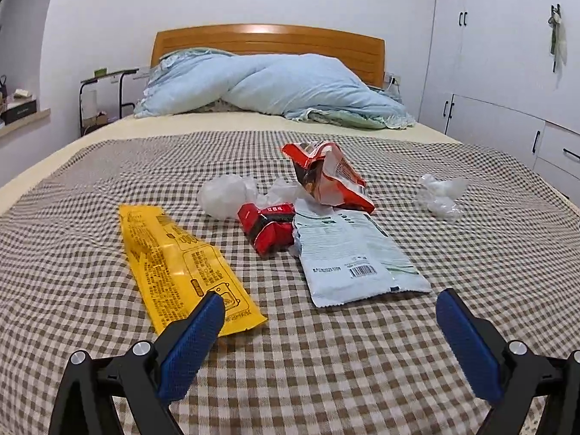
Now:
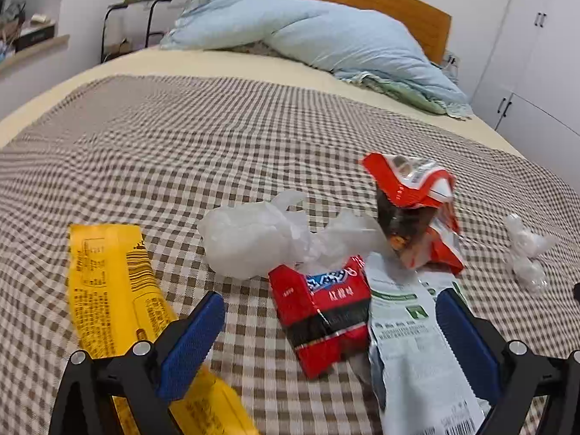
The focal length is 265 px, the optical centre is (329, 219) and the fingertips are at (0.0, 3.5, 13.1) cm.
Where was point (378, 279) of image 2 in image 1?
[302, 210]
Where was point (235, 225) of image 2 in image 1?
[214, 187]
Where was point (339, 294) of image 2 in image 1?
[273, 209]
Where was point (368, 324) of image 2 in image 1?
[292, 222]
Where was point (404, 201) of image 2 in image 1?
[307, 163]
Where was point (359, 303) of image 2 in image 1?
[286, 213]
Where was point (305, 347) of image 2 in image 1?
[257, 237]
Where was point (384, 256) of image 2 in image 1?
[306, 200]
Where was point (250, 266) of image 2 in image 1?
[226, 206]
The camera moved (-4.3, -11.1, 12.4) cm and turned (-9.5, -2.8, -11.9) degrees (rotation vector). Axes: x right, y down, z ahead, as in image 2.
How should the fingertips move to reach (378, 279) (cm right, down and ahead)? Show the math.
Same point in image 1: (302, 210)
Lens distortion: small
Without the rotation = (302, 210) rotated by (9.5, 2.8, 11.9) degrees = (322, 162)
Parallax in y = 162 - 279 = -117 px
Pixels from centre = 162 - 219 = -57 px
Depth = (focal length * move down - pixels from centre * move ahead) / parallax = (265 * (-11.1) - (-57) * 12.4) / (-117) = (-2941.5 - (-706.8)) / (-117) = -2234.7 / (-117) = 19.1 cm
Right of the camera: about 3.7 cm
Down from the camera: about 4.4 cm
From the fingertips = (right, down, depth) - fingertips = (3.7, 4.4, 19.1) - (0.0, 3.5, 13.1) = (3.7, 0.9, 6.0) cm
Would closing now pinch that exact spot? no
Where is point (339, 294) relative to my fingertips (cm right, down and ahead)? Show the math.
Same point in image 1: (273, 209)
Lens distortion: small
Without the rotation = (273, 209) rotated by (9.5, 2.8, 11.9) degrees = (293, 155)
Parallax in y = 155 - 294 = -139 px
Pixels from centre = 155 - 219 = -64 px
Depth = (focal length * move down - pixels from centre * move ahead) / parallax = (265 * (-11.1) - (-64) * 12.4) / (-139) = (-2941.5 - (-793.6)) / (-139) = -2147.9 / (-139) = 15.5 cm
Right of the camera = (x - centre x) * depth / focal length = (339 - 329) * 15.5 / 265 = 0.6 cm
Down from the camera = (y - centre y) * depth / focal length = (294 - 219) * 15.5 / 265 = 4.4 cm
From the fingertips = (right, down, depth) - fingertips = (0.6, 4.4, 15.5) - (0.0, 3.5, 13.1) = (0.6, 0.9, 2.4) cm
Would closing now pinch that exact spot? no
